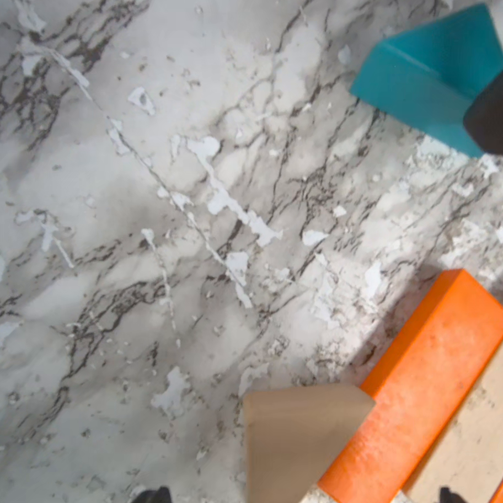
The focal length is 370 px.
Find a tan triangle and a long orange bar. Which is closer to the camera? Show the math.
Tan triangle: pixel (299, 440), depth ≈ 11.0 cm
Long orange bar: pixel (424, 374), depth ≈ 13.3 cm
Comparison: 11.0 < 13.3
Closer: tan triangle
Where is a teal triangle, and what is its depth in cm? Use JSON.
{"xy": [428, 68], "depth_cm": 11.2}
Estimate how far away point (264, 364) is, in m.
0.136
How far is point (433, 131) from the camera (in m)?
0.136
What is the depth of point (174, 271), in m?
0.129
